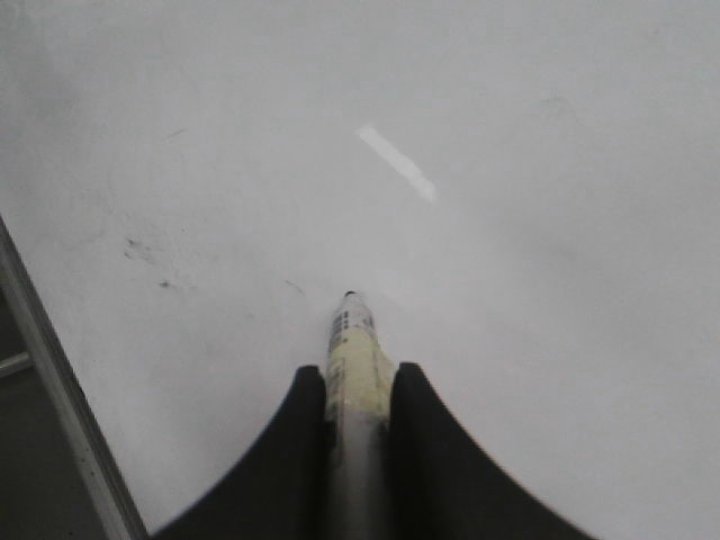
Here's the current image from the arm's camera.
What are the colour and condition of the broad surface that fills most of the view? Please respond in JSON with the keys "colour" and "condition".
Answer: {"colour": "white or pale grey", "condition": "marked with smudges and scuffs"}
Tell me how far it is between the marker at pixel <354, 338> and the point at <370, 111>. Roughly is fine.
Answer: 100 millimetres
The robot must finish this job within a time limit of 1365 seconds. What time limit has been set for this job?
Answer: 1365 seconds
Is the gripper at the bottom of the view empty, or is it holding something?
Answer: Holding something
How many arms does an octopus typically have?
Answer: An octopus typically has eight arms.
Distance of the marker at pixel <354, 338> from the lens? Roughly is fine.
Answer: 154 millimetres
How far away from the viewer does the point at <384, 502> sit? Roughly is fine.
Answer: 89 millimetres
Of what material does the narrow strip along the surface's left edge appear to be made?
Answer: Metal
